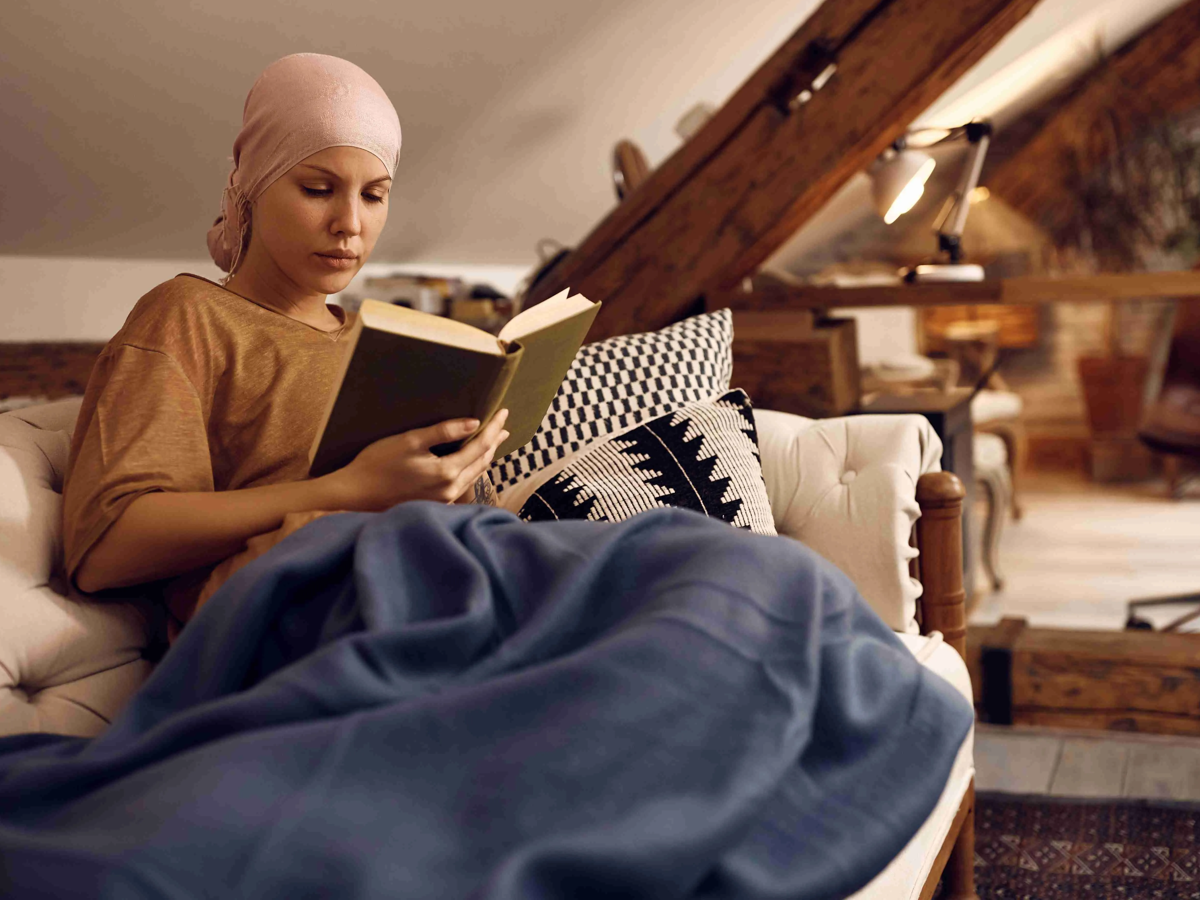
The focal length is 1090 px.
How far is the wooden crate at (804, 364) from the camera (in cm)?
227.0
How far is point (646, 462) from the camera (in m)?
1.327
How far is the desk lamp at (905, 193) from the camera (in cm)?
235.7
